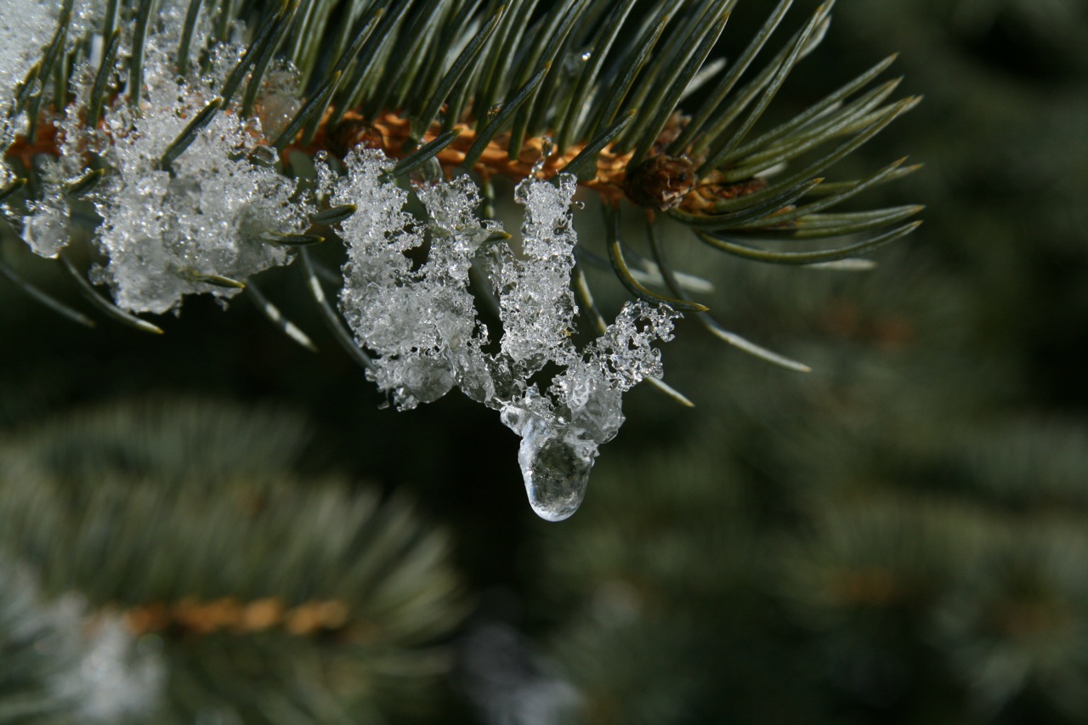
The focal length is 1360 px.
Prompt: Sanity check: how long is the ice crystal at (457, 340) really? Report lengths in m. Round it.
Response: 0.03 m

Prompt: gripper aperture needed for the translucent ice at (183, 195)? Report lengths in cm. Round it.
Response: 2 cm

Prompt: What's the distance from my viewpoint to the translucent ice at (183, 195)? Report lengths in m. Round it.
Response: 0.12 m

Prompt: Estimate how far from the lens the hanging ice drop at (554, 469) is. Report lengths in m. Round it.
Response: 0.12 m

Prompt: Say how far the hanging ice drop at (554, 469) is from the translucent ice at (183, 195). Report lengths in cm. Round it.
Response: 4 cm

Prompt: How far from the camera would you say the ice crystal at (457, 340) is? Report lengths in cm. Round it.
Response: 12 cm

